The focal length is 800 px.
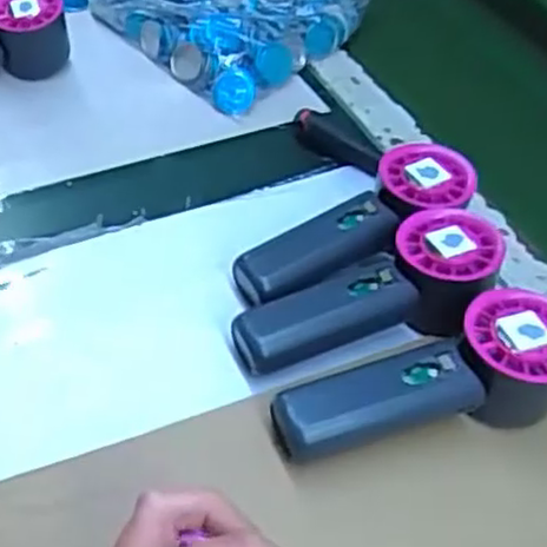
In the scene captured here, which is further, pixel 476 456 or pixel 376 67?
pixel 376 67

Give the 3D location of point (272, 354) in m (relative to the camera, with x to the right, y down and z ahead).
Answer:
(-0.002, 0.043, 0.443)

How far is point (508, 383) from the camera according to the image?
44.8 cm

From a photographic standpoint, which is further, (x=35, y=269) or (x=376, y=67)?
(x=376, y=67)

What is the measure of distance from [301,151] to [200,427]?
239 mm

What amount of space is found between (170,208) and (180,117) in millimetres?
99

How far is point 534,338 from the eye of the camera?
431 millimetres

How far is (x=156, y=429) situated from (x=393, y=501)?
12.5 cm

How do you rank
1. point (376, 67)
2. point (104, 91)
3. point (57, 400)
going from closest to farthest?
point (57, 400) < point (104, 91) < point (376, 67)

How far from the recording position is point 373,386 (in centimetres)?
42.1

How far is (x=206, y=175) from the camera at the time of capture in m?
0.559

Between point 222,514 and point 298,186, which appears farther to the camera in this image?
point 298,186

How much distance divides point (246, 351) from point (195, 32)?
0.297 metres

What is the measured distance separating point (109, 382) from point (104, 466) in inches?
2.05

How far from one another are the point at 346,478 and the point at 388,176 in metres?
0.189

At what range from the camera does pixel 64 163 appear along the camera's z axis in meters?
0.548

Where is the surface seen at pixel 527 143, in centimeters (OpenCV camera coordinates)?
(20.8, -11.0, 70.4)

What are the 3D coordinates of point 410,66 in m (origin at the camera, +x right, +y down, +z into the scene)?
(0.114, -0.177, 0.697)

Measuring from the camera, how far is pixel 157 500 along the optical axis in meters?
0.297

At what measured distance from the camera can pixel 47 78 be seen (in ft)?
2.031

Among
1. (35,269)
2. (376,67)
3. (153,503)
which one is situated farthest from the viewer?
(376,67)

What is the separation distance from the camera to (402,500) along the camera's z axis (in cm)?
42.9

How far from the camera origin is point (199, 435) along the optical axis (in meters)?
0.422
